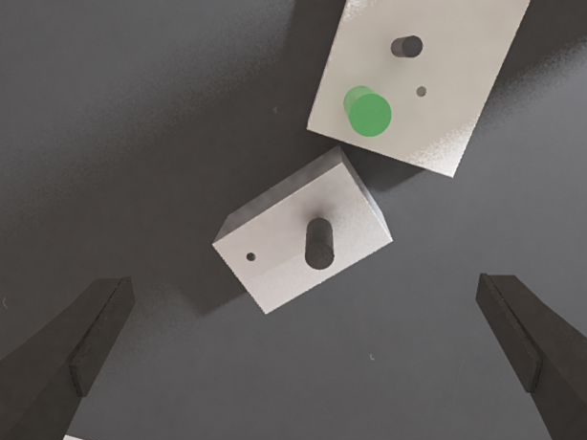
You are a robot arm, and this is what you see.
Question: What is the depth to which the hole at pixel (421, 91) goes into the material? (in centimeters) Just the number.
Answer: 0.5

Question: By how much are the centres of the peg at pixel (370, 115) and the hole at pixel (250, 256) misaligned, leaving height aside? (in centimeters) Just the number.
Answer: 8.5

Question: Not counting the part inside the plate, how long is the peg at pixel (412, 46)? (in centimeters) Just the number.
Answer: 3.0

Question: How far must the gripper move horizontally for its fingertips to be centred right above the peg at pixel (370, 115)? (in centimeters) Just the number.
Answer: 3.9

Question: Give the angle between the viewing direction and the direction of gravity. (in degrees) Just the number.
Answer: 19

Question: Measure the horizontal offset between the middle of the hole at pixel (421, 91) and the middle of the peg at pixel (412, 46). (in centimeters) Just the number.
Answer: 2.1

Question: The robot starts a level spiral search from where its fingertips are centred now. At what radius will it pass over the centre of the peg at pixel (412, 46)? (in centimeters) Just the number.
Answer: 6.7

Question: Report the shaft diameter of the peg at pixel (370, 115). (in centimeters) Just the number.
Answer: 1.5

